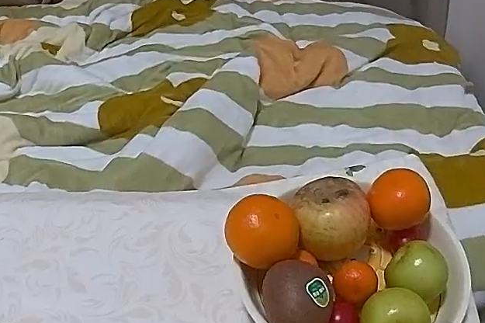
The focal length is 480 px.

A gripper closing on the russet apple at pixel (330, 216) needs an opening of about 6 cm.
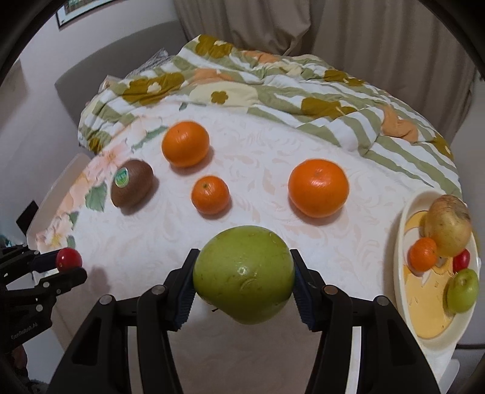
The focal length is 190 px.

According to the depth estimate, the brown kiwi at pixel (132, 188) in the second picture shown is 18 cm from the camera.
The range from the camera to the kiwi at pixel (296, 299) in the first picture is 32 cm.
